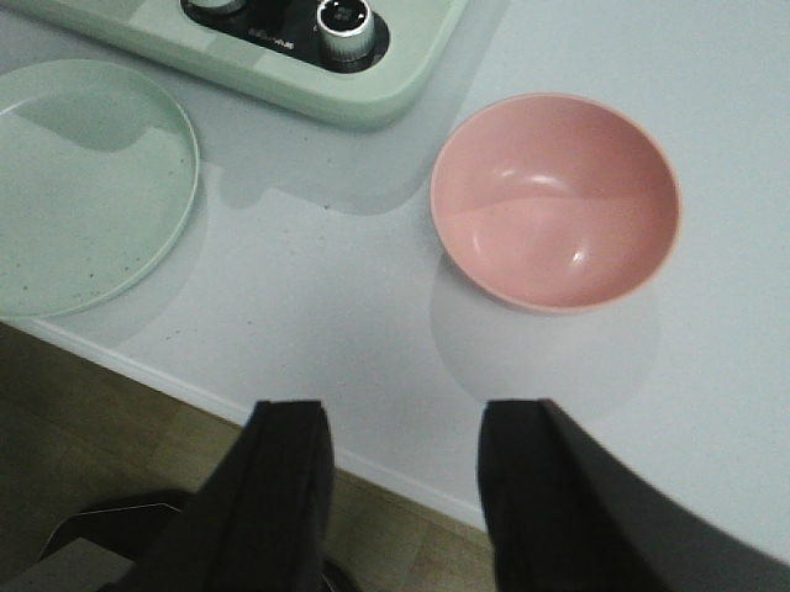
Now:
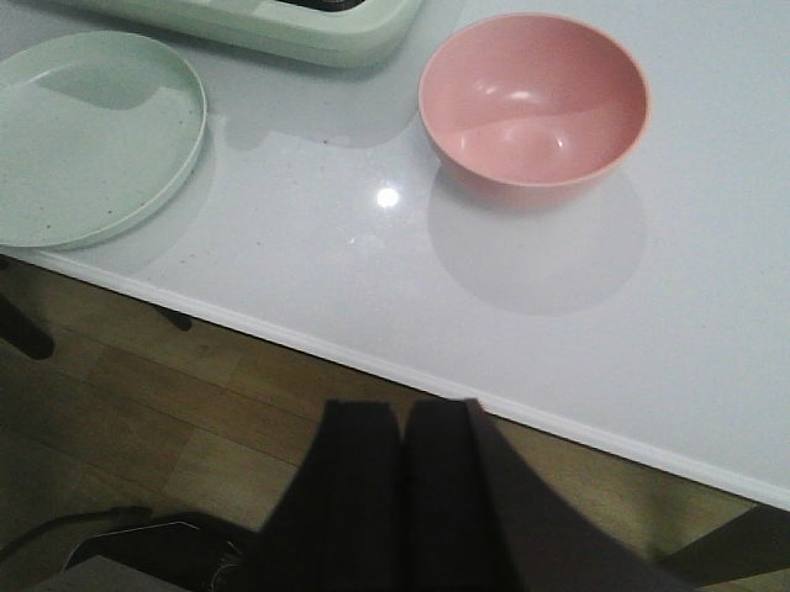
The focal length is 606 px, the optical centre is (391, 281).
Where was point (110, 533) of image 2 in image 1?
[93, 511]
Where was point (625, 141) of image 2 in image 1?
[646, 249]
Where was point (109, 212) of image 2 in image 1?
[90, 275]
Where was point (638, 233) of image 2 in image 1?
[649, 342]
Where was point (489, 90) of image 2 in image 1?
[505, 173]
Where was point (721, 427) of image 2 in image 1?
hidden
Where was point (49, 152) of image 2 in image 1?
[28, 197]
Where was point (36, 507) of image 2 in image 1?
[20, 474]
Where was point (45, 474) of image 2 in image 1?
[29, 441]
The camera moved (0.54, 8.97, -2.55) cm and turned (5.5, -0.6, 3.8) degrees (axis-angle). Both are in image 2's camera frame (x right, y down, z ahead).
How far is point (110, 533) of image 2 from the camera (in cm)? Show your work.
Same point in image 1: (93, 511)
Lens distortion: small
Without the rotation = (93, 511) rotated by (-5.5, 0.6, -3.8) degrees = (106, 599)
Parallax in y = 599 - 533 = 66 px
Pixels from centre = 599 - 281 = 318 px
Depth = (focal length × move down - pixels from centre × move ahead) / parallax = (606 × 8.97 - 318 × (-2.55)) / 66 = (5435.82 - (-810.9)) / 66 = 6246.72 / 66 = 94.6 cm
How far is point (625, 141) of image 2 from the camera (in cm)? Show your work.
Same point in image 1: (646, 249)
Lens distortion: small
Without the rotation = (646, 249) rotated by (-5.5, 0.6, -3.8) degrees = (652, 290)
Parallax in y = 290 - 141 = 149 px
Pixels from centre = 290 - 281 = 9 px
Depth = (focal length × move down - pixels from centre × move ahead) / parallax = (606 × 8.97 - 9 × (-2.55)) / 149 = (5435.82 - (-22.95)) / 149 = 5458.77 / 149 = 36.6 cm
